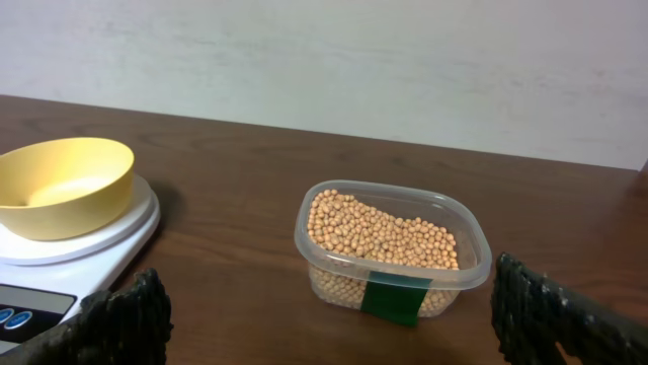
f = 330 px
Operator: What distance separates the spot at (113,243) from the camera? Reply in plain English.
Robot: Close to 29.9 cm.
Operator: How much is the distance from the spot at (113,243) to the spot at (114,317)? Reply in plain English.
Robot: Roughly 26.7 cm.
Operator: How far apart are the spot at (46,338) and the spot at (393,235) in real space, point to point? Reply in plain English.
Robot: ~26.9 cm
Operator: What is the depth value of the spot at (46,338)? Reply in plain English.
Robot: Somewhere near 6.5 cm.
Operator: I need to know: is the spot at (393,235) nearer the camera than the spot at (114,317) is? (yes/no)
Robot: No.
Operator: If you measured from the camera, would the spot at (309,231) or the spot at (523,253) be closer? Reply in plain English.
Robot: It's the spot at (309,231).
